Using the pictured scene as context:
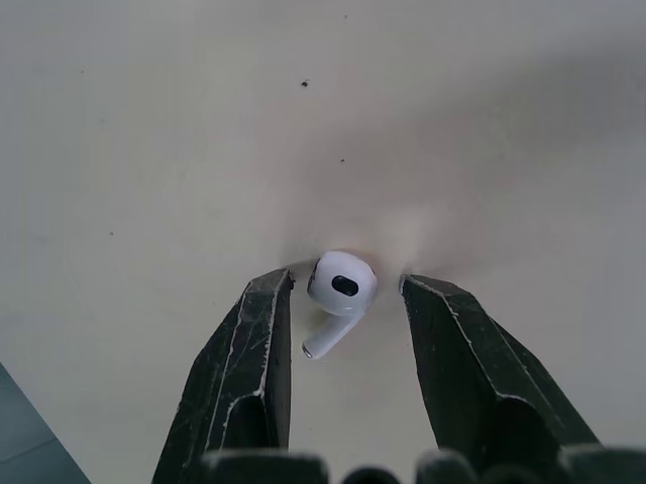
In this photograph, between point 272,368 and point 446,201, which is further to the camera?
point 446,201

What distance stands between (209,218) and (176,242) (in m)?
0.01

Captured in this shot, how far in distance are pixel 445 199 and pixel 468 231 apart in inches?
0.43

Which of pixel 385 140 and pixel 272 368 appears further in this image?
pixel 385 140

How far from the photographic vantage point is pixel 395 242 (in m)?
0.10

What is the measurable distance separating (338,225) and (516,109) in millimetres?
50

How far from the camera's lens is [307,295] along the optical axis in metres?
0.10

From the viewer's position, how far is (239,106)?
0.10 m

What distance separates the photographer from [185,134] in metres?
0.10

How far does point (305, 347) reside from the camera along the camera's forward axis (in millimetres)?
101

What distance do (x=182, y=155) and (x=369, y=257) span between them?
0.180 feet

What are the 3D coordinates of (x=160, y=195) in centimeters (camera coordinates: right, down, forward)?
(-4.4, -1.2, 10.5)

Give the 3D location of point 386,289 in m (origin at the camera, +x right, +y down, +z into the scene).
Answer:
(0.015, 0.012, 0.099)

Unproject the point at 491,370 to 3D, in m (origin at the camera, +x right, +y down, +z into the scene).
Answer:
(0.026, 0.021, 0.063)

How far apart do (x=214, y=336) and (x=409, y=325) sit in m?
0.05

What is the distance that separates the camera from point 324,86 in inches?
3.63

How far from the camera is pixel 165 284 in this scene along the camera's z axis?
0.11 metres

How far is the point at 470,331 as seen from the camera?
0.07 m

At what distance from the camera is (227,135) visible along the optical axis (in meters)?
0.10

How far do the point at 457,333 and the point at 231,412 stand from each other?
41 millimetres

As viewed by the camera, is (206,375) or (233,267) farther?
(233,267)
